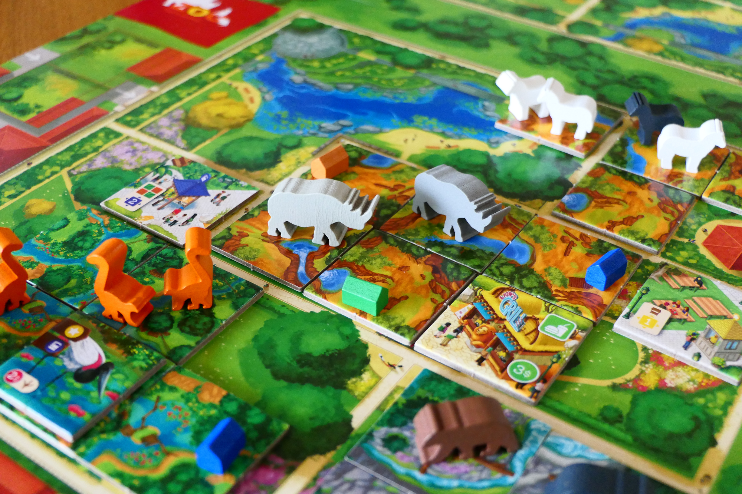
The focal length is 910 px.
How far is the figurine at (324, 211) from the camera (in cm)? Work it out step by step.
Opposite edges: (268, 199), (370, 219)
Actual size ≈ 3.5 cm
Size in pixels = √((370 − 268)² + (219 − 199)²) = 104 px
Distance from the camera = focal length × actual size / size in pixels = 910 × 3.5 / 104 = 30.6 cm
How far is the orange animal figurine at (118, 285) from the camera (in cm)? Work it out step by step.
Opposite edges: (94, 249), (140, 323)
Actual size ≈ 2.7 cm
Size in pixels = √((140 − 94)² + (323 − 249)²) = 87 px
Distance from the camera = focal length × actual size / size in pixels = 910 × 2.7 / 87 = 28.2 cm
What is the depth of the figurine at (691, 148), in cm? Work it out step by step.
Opposite edges: (656, 145), (726, 145)
Actual size ≈ 2.6 cm
Size in pixels = 726 − 656 = 70 px
Distance from the camera = focal length × actual size / size in pixels = 910 × 2.6 / 70 = 33.8 cm
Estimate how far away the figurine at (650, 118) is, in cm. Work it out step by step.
Opposite edges: (626, 100), (651, 143)
Actual size ≈ 2.1 cm
Size in pixels = √((651 − 626)² + (143 − 100)²) = 50 px
Distance from the camera = focal length × actual size / size in pixels = 910 × 2.1 / 50 = 38.2 cm
